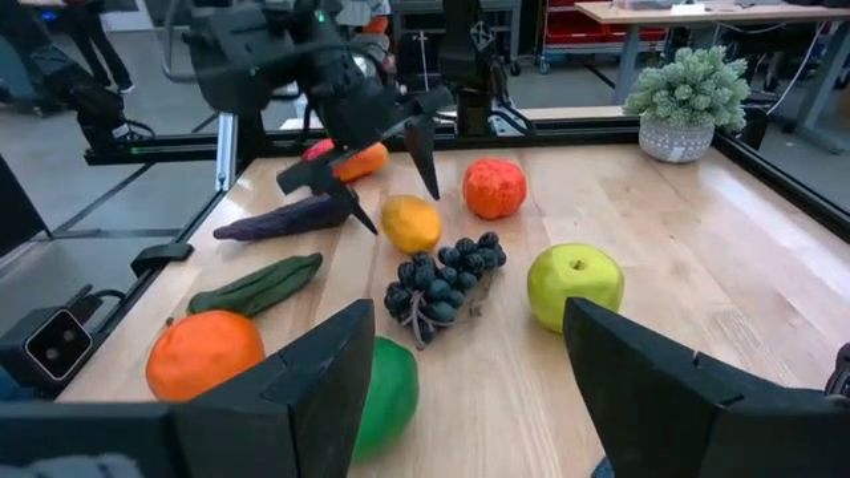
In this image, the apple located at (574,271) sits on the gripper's right.
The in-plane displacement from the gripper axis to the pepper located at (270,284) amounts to 16cm to the left and 12cm down.
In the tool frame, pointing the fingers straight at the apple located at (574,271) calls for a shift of 10cm to the right and 8cm down.
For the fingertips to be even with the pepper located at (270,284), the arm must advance 26cm.
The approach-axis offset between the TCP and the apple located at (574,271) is 20cm.
